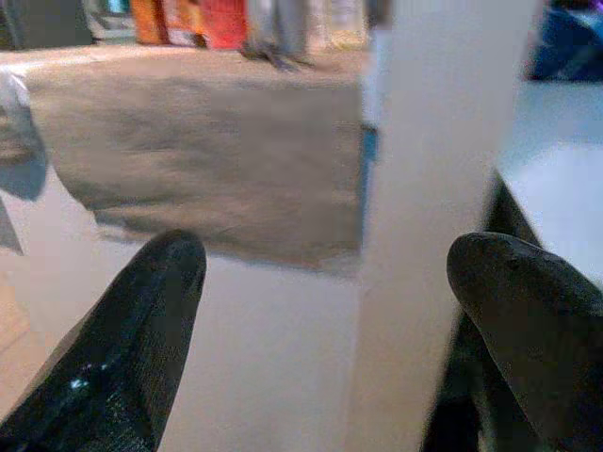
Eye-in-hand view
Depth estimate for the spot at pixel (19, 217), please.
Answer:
53.2 centimetres
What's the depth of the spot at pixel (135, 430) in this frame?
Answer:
6.1 centimetres
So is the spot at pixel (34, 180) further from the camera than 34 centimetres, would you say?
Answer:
yes
